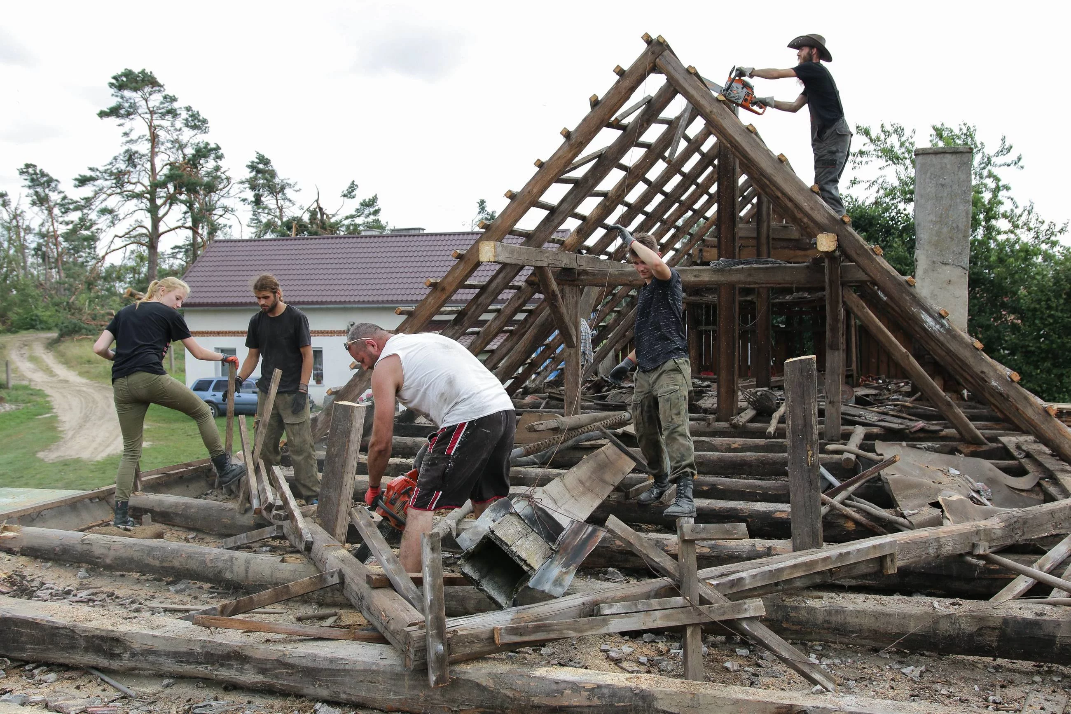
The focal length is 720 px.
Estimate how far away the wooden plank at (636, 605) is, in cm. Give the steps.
Edge pixels: (594, 610), (688, 601)
Physical span: about 38.9 cm
Span in pixels = sqrt((688 - 594)^2 + (610 - 601)^2) = 94 px
Distance = focal length * physical span / span in pixels = 720 * 38.9 / 94 = 298.0 cm
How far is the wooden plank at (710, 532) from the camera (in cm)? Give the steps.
Edge pixels: (679, 532), (747, 531)
Physical span: about 27.6 cm
Span in pixels = sqrt((747 - 679)^2 + (532 - 531)^2) = 68 px
Distance = focal length * physical span / span in pixels = 720 * 27.6 / 68 = 292.2 cm
